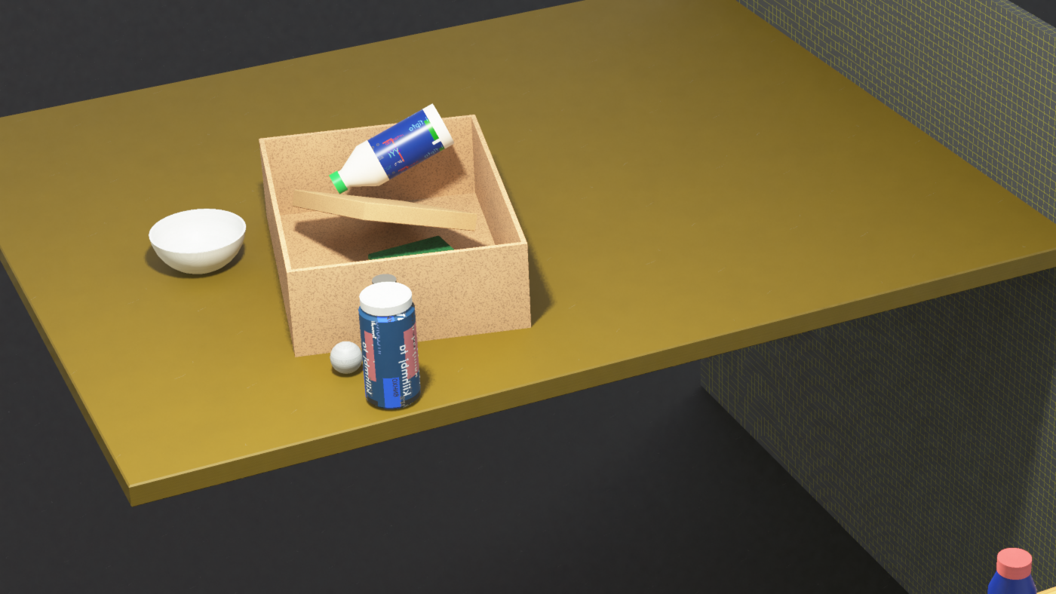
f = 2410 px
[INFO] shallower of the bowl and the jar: the jar
